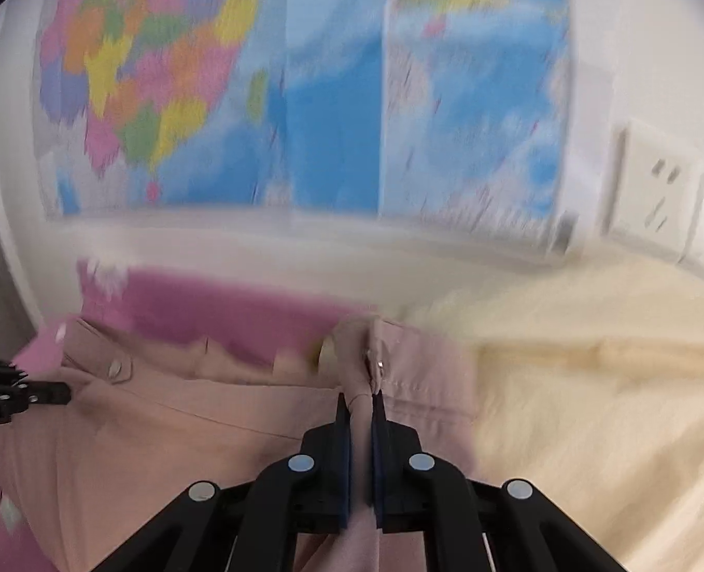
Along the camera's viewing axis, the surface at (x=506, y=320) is 16.6 cm out.
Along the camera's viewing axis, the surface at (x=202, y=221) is 32.3 cm out.
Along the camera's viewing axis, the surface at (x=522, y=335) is 16.4 cm out.
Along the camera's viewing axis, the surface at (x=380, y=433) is 8.8 cm out.
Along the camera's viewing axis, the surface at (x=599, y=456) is 12.1 cm out.
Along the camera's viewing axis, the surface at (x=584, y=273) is 15.7 cm out.
